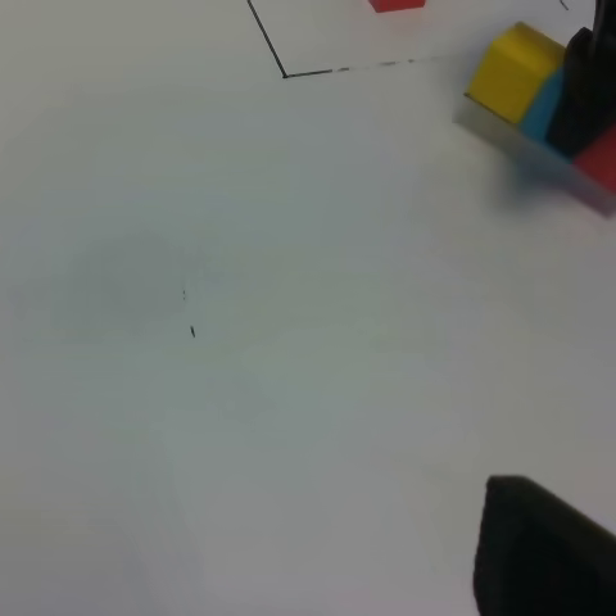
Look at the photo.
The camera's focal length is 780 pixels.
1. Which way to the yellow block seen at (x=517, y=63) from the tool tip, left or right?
Right, as far as I can tell.
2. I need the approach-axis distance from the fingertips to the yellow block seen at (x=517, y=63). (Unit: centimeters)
Close to 36.4 cm.
